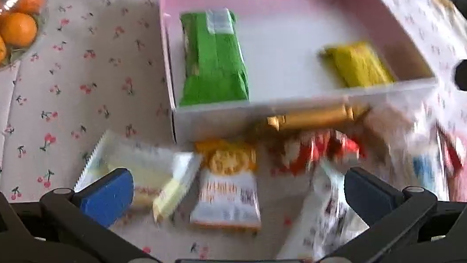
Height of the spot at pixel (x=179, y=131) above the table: 2.3 centimeters
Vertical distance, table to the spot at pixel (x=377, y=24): 1.9 centimeters
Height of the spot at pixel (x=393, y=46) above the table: 2.1 centimeters
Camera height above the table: 23.6 centimeters
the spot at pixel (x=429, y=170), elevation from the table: 4.1 centimeters
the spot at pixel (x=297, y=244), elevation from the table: 3.0 centimeters
